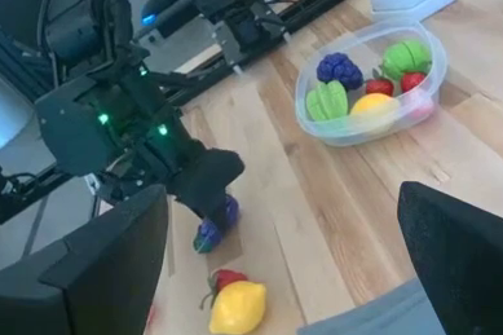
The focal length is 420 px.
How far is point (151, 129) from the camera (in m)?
0.402
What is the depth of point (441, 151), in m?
0.409
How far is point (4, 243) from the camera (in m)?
2.427
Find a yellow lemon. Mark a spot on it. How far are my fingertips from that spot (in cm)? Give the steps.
Where the fingertips would meet: pixel (285, 197), depth: about 10.9 cm
Yellow lemon: pixel (238, 309), depth: about 36.1 cm
Forward = object depth - fingertip depth = 36.1 - 10.9 = 25.2 cm
Right of the fingertips: about -1.6 cm
Down from the fingertips: about 14.0 cm
Total distance = sqrt(forward^2 + right^2 + down^2) = sqrt(25.2^2 + (-1.6)^2 + 14.0^2) = 28.9 cm
